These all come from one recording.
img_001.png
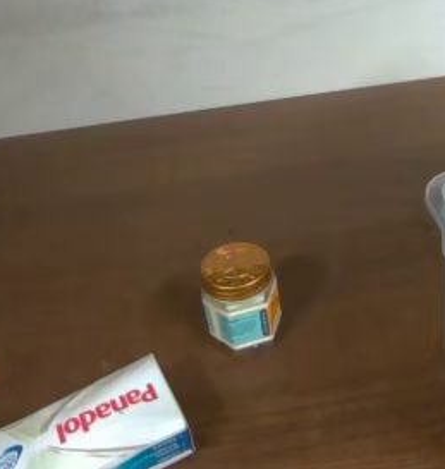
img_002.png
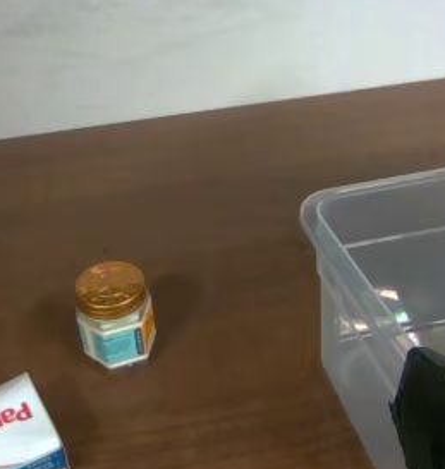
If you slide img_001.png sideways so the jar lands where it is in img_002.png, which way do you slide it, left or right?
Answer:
left
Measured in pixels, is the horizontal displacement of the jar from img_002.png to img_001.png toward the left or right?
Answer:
right
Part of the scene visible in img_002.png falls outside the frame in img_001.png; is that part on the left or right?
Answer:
right
